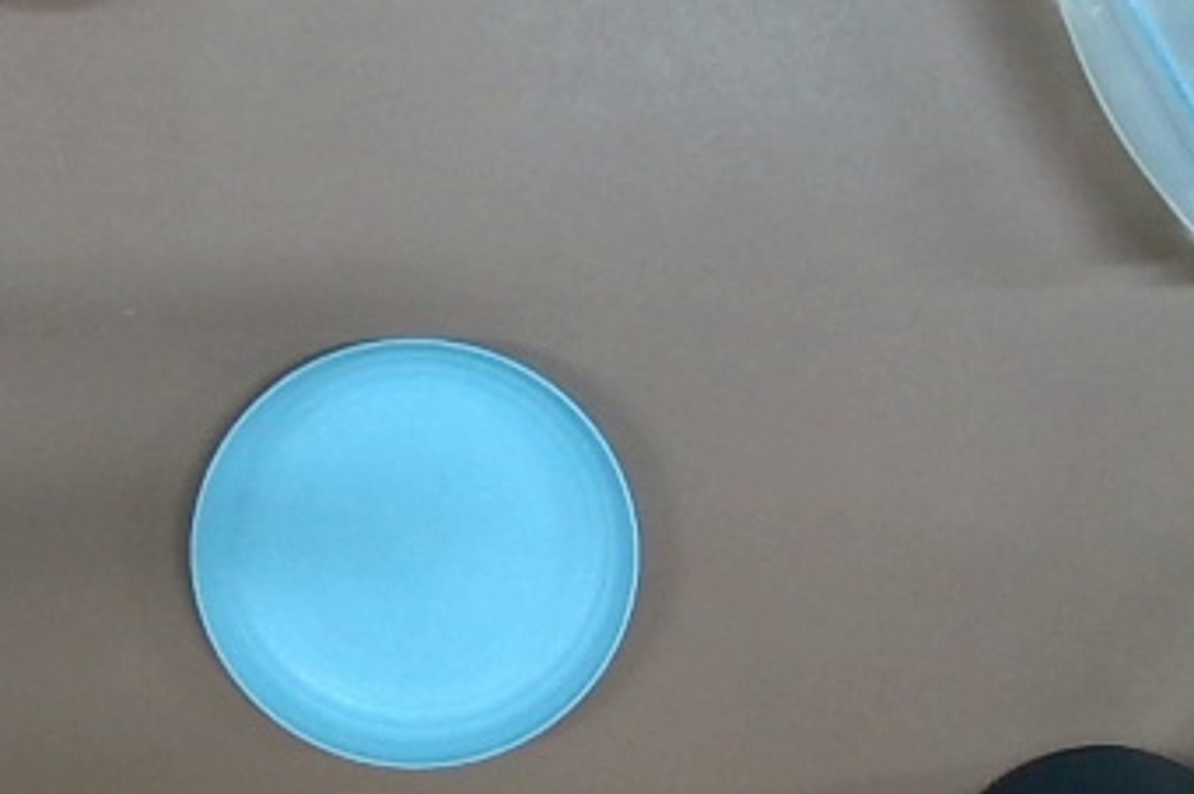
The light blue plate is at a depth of 62.0 centimetres.
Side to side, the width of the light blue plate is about 20.0 centimetres.
